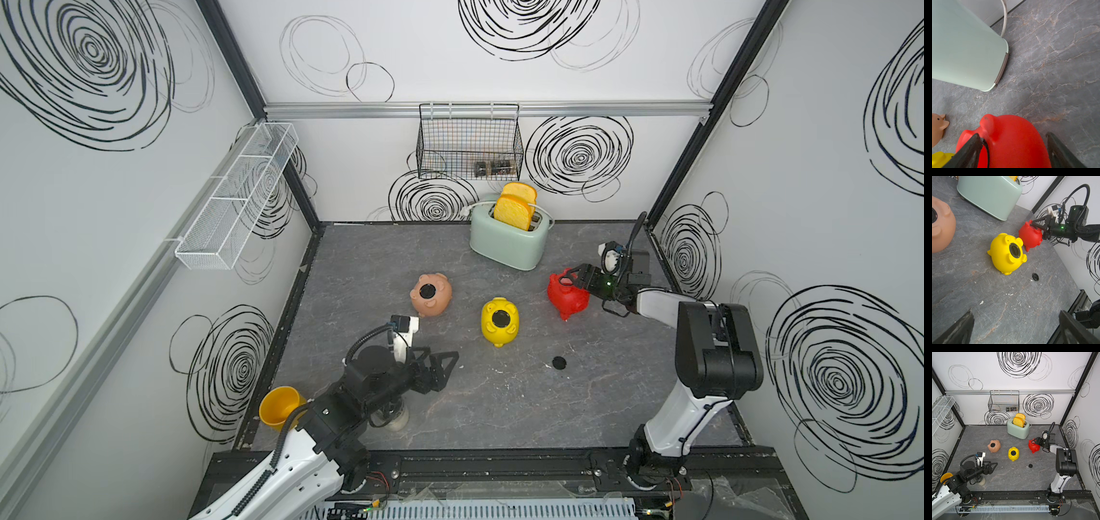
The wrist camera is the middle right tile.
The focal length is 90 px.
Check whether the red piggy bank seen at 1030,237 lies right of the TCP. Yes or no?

yes

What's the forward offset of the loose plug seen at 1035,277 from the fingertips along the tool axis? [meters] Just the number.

0.281

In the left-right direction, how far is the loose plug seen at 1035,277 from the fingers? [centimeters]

8.7 right

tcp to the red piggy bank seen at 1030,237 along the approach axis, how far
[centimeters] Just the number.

36.6

